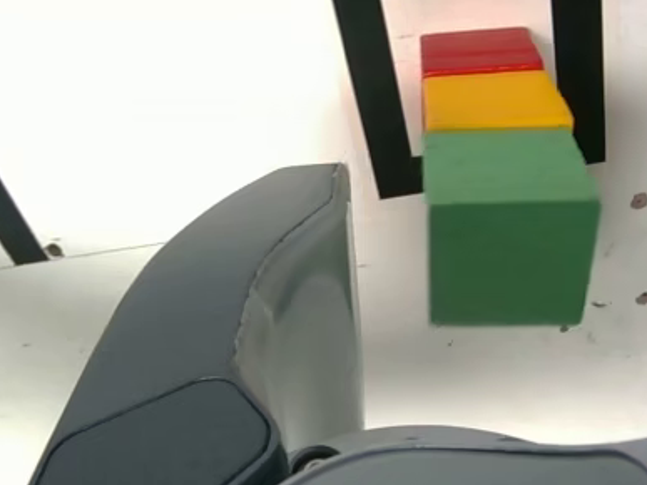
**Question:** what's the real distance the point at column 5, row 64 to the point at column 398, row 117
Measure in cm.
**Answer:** Looks like 16.5 centimeters.

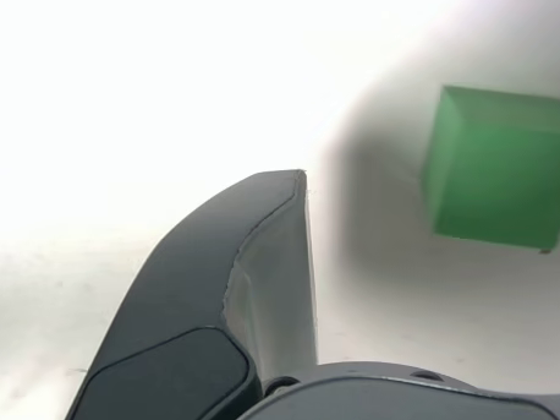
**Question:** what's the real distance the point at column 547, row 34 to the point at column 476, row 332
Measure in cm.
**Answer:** Looks like 13.1 centimeters.

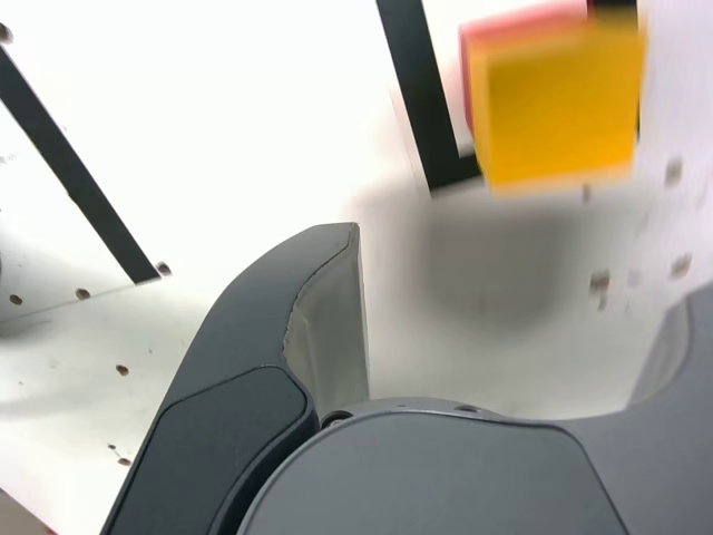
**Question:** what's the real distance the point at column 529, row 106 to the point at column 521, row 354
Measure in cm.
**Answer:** Looks like 18.7 centimeters.

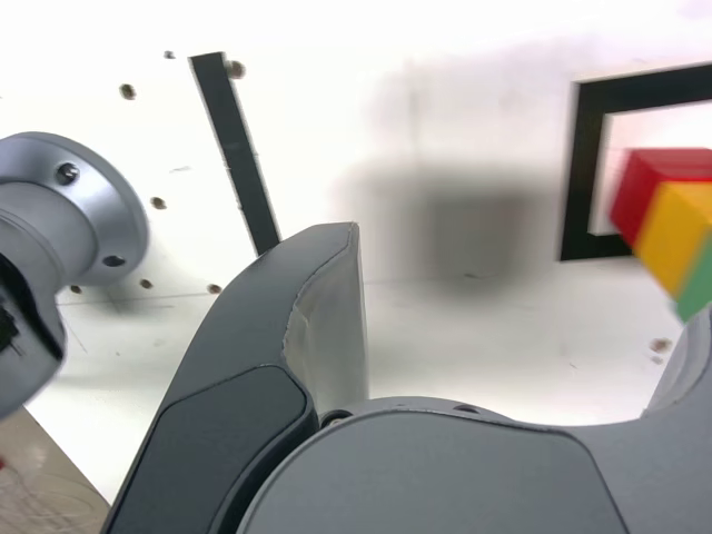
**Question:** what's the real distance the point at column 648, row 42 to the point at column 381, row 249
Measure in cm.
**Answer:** Looks like 16.9 centimeters.

